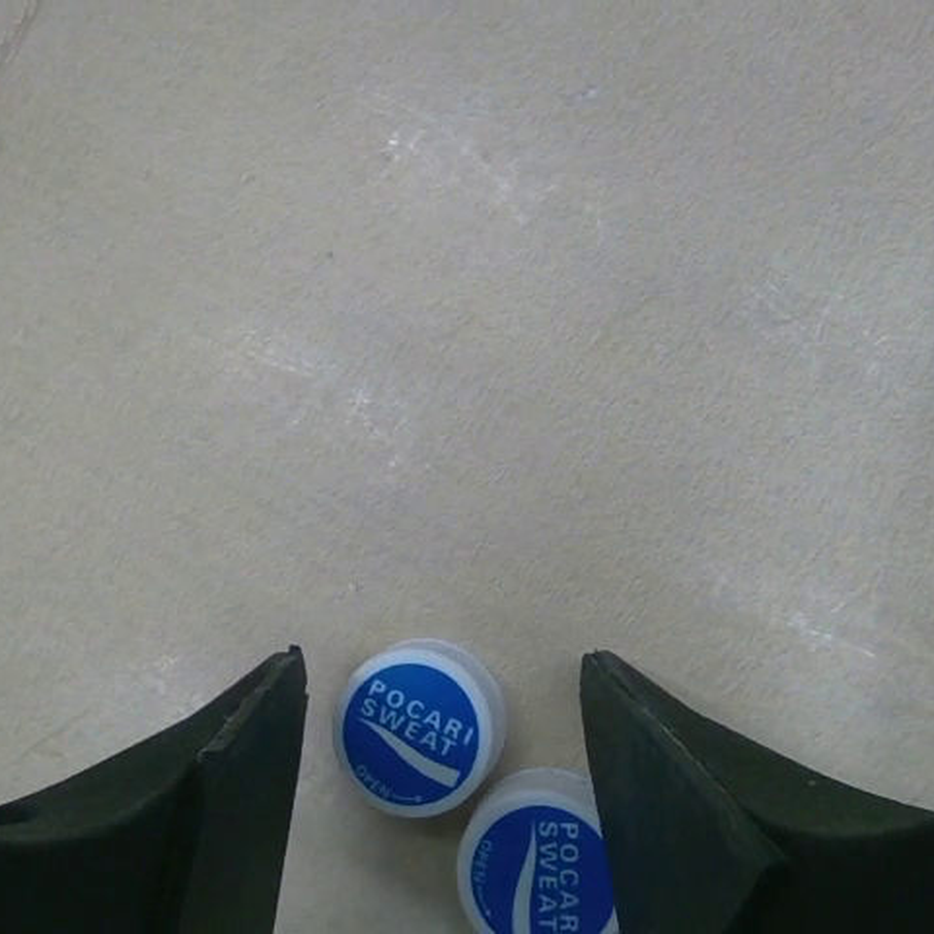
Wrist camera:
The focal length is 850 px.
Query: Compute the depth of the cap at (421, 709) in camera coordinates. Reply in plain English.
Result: The depth is 5.8 inches.
